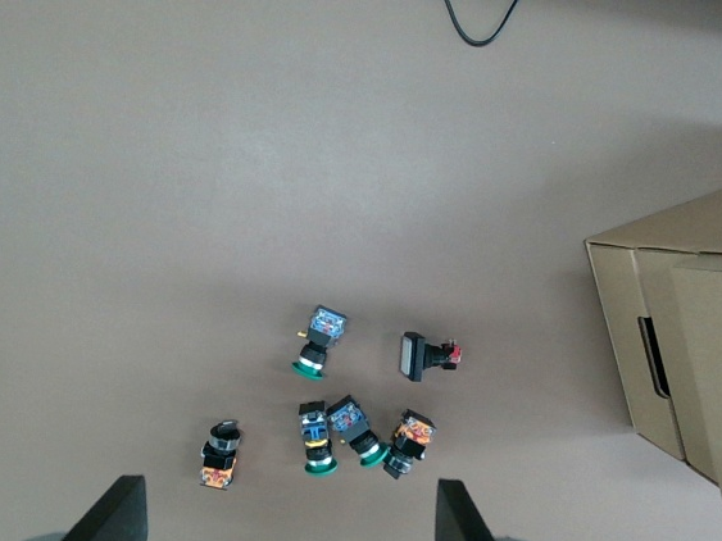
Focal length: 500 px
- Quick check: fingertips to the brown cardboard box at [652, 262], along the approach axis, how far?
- 289 millimetres
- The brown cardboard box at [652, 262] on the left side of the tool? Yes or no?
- no
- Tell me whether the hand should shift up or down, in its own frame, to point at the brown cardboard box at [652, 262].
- up
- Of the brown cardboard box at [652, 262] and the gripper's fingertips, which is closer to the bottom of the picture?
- the gripper's fingertips
